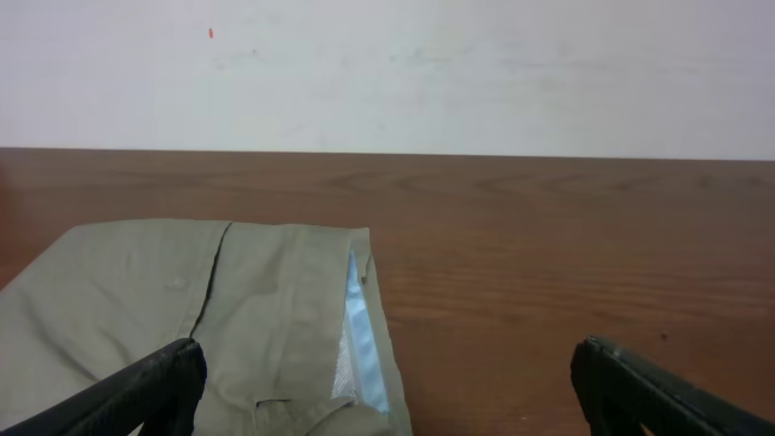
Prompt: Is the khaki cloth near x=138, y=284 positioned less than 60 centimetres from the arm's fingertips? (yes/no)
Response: yes

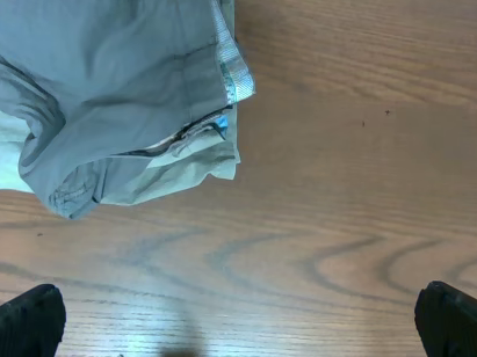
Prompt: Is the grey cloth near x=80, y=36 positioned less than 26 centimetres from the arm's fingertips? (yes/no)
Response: no

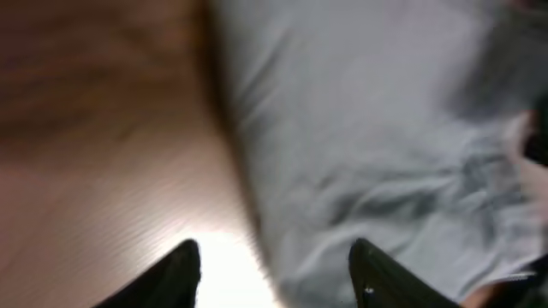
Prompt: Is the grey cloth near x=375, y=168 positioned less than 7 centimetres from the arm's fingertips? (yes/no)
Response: no

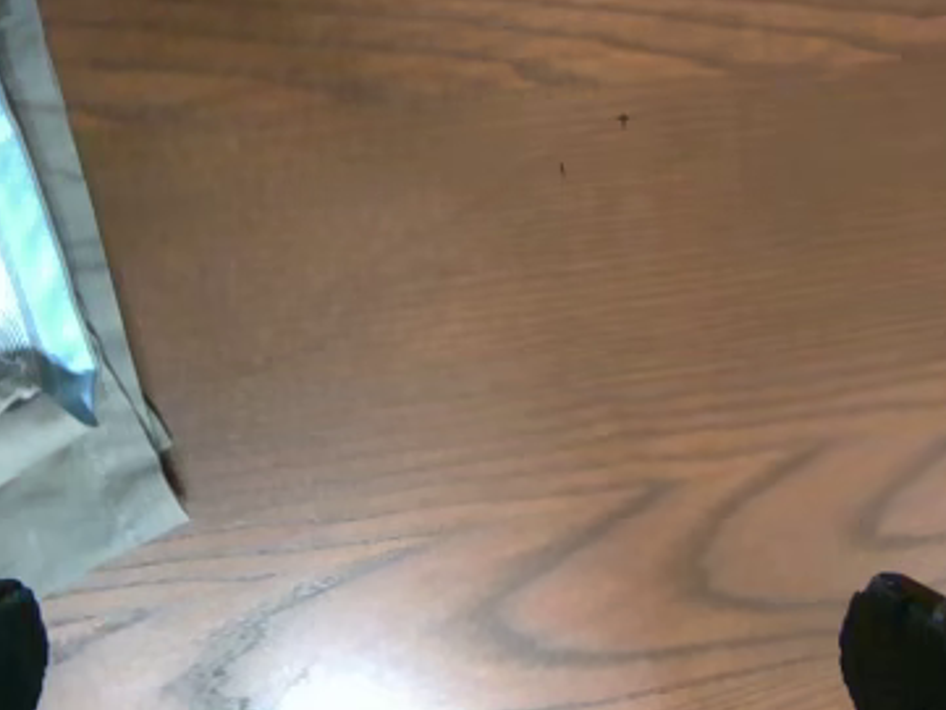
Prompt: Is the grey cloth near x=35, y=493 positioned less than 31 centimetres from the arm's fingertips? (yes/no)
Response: yes

